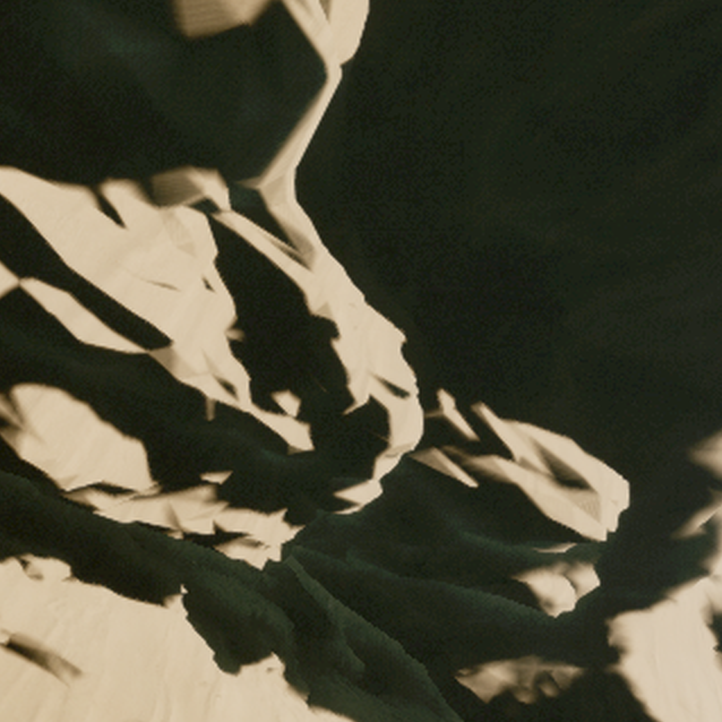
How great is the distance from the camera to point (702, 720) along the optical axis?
76.5ft

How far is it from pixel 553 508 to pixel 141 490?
1079 centimetres

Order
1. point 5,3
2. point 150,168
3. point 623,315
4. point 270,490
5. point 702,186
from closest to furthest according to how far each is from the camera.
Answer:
point 5,3 < point 150,168 < point 270,490 < point 702,186 < point 623,315

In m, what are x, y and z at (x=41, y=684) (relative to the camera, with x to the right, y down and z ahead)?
(-5.20, 5.28, 12.66)

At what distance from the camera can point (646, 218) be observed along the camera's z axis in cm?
1991

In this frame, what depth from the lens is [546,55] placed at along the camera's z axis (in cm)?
1808

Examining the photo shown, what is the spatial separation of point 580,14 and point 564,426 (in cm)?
1178

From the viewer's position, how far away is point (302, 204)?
50.3ft

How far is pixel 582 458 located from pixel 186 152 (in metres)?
14.3

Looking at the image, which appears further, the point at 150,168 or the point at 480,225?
the point at 480,225

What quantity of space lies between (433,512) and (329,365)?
29.6 ft

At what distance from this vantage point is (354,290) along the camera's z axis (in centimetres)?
1536

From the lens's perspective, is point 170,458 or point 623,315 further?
point 623,315

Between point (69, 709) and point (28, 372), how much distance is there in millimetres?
5576

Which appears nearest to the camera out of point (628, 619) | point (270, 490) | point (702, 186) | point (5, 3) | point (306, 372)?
point (5, 3)

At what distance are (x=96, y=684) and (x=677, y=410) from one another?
1760cm

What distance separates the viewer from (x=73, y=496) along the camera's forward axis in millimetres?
13314

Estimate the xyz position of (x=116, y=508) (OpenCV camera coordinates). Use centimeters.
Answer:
(-454, 271, 1415)

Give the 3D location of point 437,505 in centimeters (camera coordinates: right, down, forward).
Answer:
(235, 420, 2154)

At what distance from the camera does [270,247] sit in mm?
13782

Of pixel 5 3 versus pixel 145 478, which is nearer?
pixel 5 3

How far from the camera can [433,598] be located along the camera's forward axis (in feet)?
86.3

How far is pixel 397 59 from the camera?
53.3 ft
